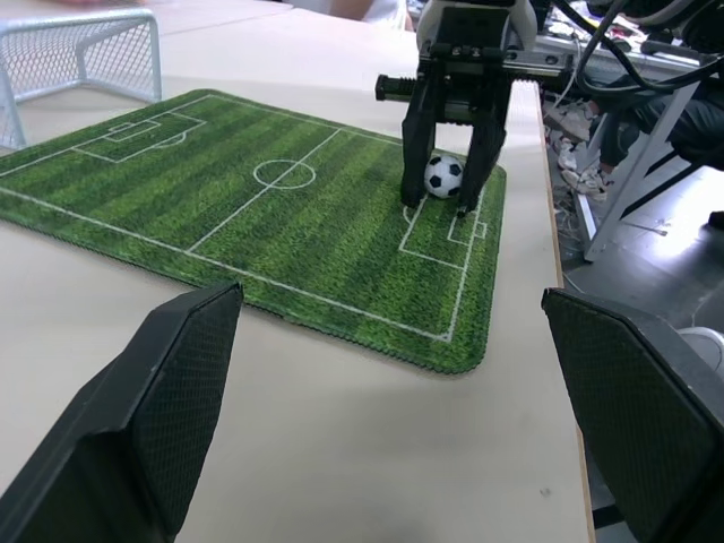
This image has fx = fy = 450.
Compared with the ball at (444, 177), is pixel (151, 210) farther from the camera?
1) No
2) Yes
1
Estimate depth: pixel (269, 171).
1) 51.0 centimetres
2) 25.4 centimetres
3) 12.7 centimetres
2
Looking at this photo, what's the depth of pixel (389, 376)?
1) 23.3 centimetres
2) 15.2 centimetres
2
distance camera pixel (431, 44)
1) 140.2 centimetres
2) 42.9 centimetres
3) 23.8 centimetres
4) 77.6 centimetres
3
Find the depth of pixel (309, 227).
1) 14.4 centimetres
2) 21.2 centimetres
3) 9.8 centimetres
2
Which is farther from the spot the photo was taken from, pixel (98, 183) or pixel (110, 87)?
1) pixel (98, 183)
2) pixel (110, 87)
2
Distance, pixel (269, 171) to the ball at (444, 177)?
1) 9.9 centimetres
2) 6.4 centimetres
1
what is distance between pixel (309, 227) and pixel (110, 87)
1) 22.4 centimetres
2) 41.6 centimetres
1
